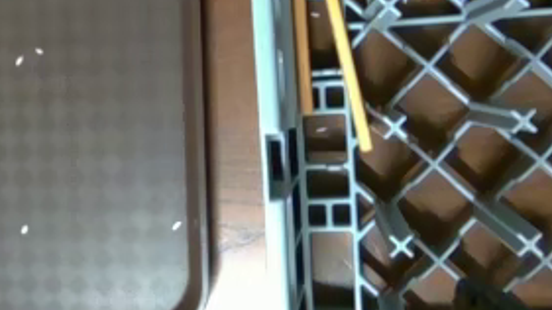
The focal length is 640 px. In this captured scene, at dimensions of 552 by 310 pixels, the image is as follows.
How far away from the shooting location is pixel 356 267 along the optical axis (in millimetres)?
377

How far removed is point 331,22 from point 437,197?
115 mm

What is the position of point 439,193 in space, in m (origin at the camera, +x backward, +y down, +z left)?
(-0.378, 0.021, -0.089)

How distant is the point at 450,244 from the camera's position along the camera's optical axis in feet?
1.212

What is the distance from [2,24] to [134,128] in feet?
0.365

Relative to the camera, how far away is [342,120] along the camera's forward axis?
0.373 m

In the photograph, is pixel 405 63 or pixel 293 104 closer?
pixel 293 104

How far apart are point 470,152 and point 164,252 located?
0.189 meters

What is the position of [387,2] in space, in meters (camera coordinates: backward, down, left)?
(-0.353, -0.083, -0.060)

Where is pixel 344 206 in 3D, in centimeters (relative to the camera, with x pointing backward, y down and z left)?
(-37.8, 2.9, -3.8)

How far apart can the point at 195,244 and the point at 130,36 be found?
0.135 metres

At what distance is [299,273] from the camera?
37.1 cm

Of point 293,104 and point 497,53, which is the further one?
point 497,53

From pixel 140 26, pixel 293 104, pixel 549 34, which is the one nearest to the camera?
pixel 293 104

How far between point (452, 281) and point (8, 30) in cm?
30.9

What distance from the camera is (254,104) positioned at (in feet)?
1.260

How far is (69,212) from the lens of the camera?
399 mm

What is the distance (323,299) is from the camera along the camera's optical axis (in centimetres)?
39.1

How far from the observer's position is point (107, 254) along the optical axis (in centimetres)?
40.0

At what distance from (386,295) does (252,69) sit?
14.9 centimetres

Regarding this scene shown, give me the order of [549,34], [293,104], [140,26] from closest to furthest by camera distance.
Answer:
[293,104], [549,34], [140,26]

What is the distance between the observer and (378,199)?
0.375 metres
